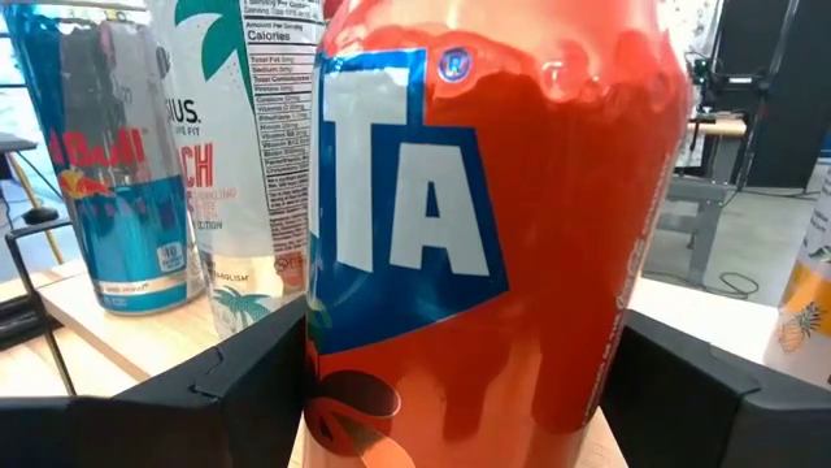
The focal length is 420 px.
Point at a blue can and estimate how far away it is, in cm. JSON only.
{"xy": [124, 182], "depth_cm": 17.8}
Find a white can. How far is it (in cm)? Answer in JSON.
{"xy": [240, 155], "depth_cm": 13.7}
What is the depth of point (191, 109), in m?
0.133
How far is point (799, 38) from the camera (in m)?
3.198
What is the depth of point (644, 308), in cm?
20.6
